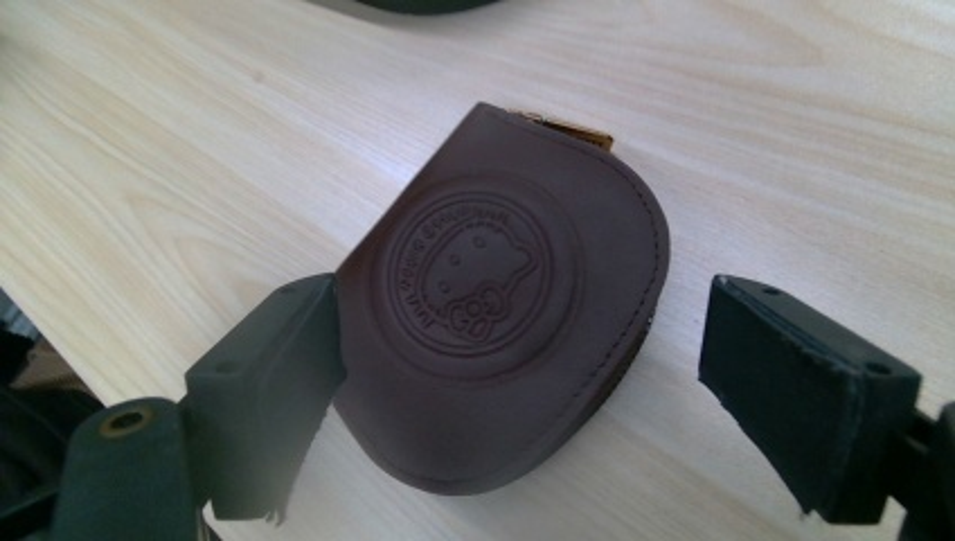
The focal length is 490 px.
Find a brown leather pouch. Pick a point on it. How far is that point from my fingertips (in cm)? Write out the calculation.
Where the fingertips would meet: at (515, 298), depth ~ 11.2 cm
Brown leather pouch: at (503, 276), depth ~ 14.0 cm
Forward = object depth - fingertip depth = 14.0 - 11.2 = 2.8 cm
Right of the fingertips ~ -0.1 cm
Down from the fingertips ~ -0.5 cm
Distance = sqrt(forward**2 + right**2 + down**2) = sqrt(2.8**2 + (-0.1)**2 + (-0.5)**2) = 2.8 cm
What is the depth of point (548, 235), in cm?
13.9
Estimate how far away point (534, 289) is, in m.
0.137
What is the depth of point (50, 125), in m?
0.255
